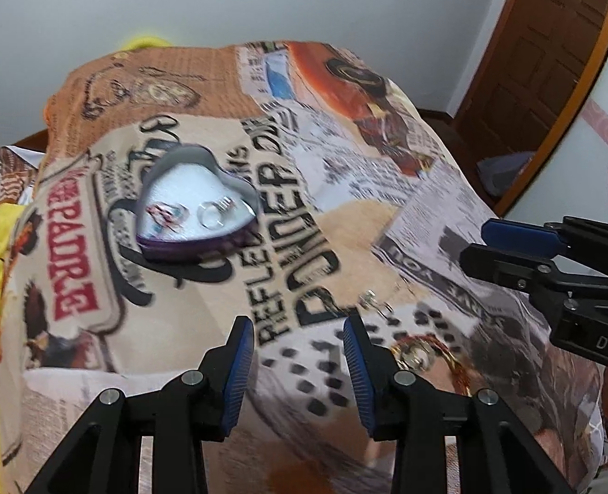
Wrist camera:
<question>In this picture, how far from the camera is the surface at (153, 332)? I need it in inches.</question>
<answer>7</answer>
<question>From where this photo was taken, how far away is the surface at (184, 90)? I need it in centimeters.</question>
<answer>43</answer>
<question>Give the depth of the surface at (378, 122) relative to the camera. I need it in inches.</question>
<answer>21</answer>
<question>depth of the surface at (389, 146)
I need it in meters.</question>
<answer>0.47</answer>
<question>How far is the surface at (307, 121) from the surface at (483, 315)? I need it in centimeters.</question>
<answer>34</answer>
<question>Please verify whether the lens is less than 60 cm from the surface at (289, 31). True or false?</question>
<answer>false</answer>
